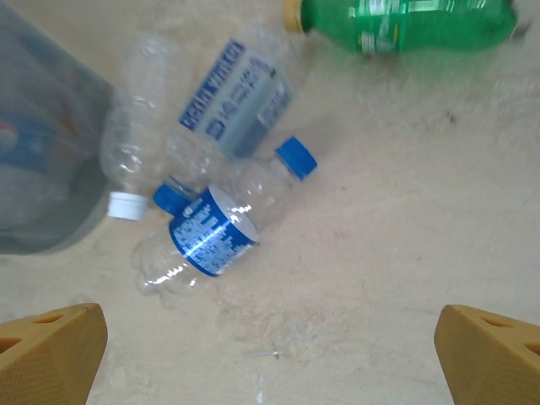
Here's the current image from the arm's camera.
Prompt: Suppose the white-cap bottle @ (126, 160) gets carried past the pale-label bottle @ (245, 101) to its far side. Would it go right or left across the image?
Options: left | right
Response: right

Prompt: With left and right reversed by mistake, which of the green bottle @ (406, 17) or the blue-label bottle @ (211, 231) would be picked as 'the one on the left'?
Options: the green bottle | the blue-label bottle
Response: the green bottle

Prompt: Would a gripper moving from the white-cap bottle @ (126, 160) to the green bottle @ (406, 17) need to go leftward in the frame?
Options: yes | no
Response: no

